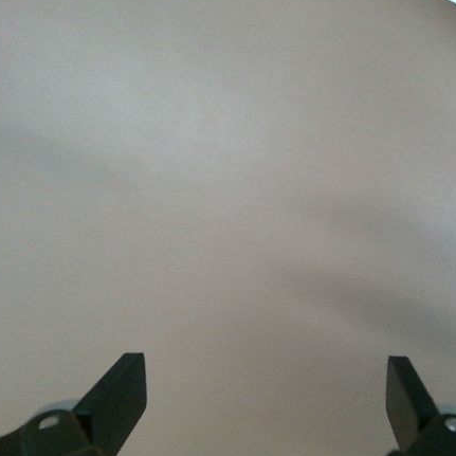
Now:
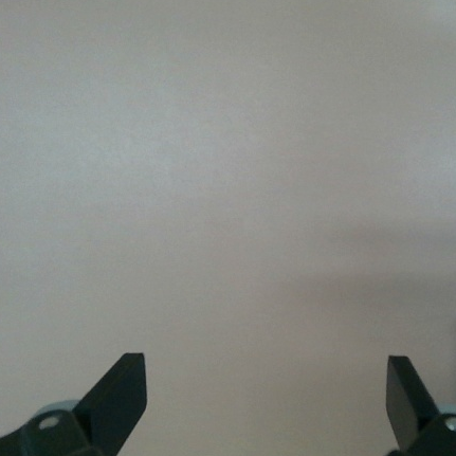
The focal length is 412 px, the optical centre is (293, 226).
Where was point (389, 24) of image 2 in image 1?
[438, 111]
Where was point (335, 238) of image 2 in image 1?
[287, 346]
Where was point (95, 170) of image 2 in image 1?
[17, 176]
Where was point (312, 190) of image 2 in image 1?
[276, 282]
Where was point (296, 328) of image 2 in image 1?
[208, 433]
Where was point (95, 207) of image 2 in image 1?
[6, 220]
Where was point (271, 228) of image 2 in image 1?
[213, 310]
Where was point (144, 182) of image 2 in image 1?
[74, 209]
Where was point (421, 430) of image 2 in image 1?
on the gripper
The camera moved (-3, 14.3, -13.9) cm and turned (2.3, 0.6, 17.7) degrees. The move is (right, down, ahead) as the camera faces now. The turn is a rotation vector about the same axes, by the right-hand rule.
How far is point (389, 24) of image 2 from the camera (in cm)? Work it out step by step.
In image 1: (438, 111)
Lens distortion: small
Without the rotation = (438, 111) rotated by (-2.3, -0.6, -17.7) degrees = (393, 92)
Disparity in y = 92 - 24 = 68 px
Pixels from centre = 92 - 226 = -134 px
Depth = (focal length * move down - pixels from centre * move ahead) / disparity = (412 * 14.3 - (-134) * (-13.9)) / 68 = (5891.6 - 1862.6) / 68 = 4029 / 68 = 59.2 cm
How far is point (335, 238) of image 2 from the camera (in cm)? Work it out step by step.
In image 1: (287, 346)
Lens distortion: small
Without the rotation = (287, 346) rotated by (-2.3, -0.6, -17.7) degrees = (322, 361)
Disparity in y = 361 - 238 = 123 px
Pixels from centre = 361 - 226 = 135 px
Depth = (focal length * move down - pixels from centre * move ahead) / disparity = (412 * 14.3 - 135 * (-13.9)) / 123 = (5891.6 - (-1876.5)) / 123 = 7768.1 / 123 = 63.2 cm
